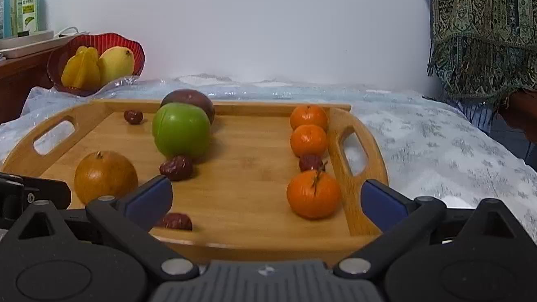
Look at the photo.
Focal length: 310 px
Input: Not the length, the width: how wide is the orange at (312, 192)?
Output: 3.9 cm
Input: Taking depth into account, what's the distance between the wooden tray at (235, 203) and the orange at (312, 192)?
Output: 6.6 cm
